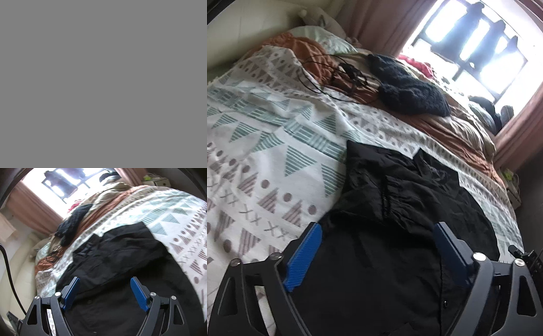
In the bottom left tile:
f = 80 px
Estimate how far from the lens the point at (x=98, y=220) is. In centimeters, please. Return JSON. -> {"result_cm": 53.1}
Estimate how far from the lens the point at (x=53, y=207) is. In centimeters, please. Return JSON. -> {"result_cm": 103.6}
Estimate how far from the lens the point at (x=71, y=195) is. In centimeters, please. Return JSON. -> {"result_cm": 125.7}
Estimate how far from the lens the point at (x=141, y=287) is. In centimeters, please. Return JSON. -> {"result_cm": 8.4}
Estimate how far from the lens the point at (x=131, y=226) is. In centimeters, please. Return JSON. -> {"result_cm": 28.6}
